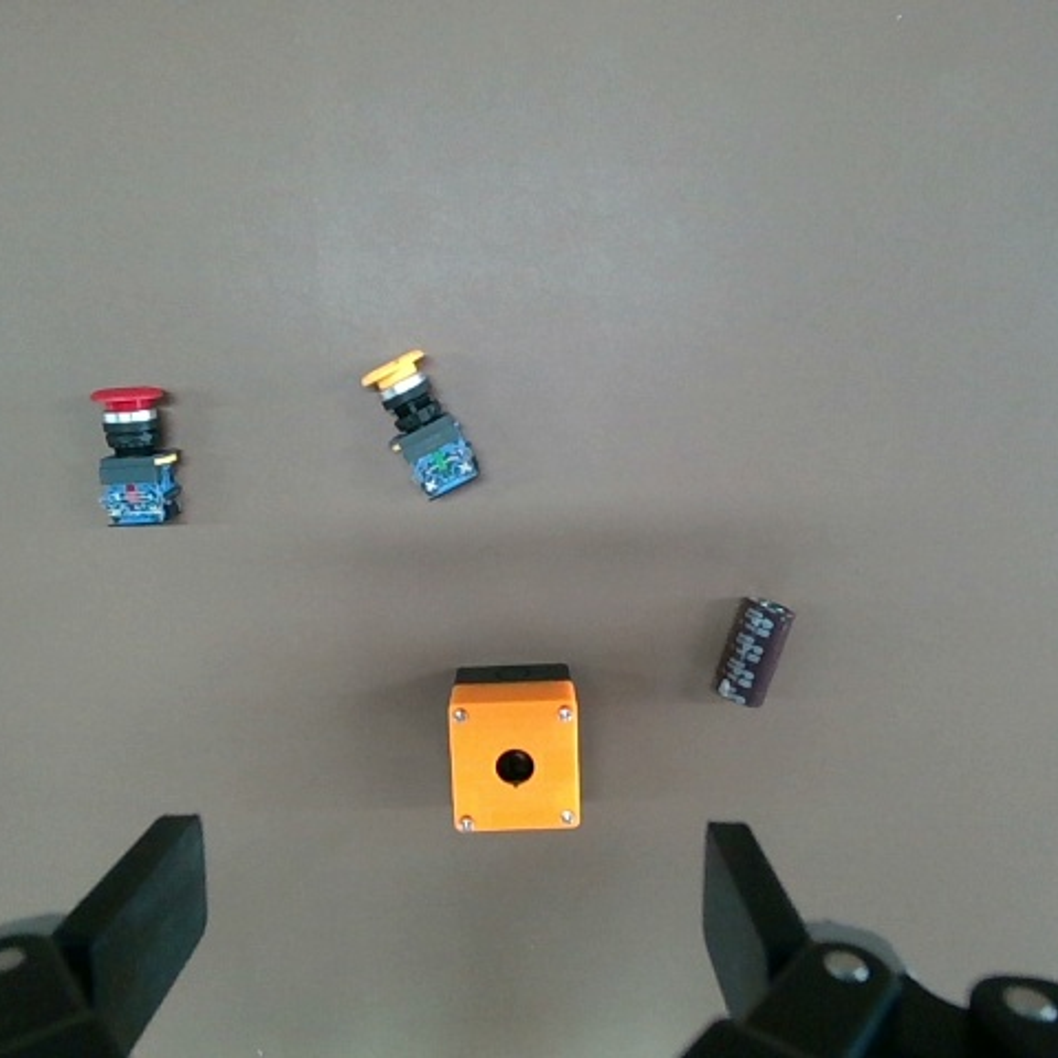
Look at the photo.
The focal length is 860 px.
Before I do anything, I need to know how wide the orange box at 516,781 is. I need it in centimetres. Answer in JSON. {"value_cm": 7.2}
